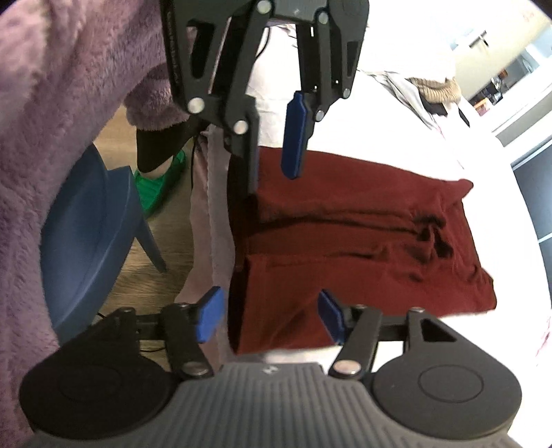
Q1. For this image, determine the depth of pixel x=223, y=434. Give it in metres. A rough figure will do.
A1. Approximately 0.03 metres.

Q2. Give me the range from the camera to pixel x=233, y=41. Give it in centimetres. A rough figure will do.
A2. Looks like 10 centimetres.

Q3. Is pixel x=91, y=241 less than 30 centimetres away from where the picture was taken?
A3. yes

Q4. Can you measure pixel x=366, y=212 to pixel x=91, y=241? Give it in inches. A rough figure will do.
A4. Close to 10 inches.

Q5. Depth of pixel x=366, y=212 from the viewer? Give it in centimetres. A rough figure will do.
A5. Approximately 25 centimetres.

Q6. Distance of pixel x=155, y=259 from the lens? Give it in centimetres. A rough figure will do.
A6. Around 49 centimetres.

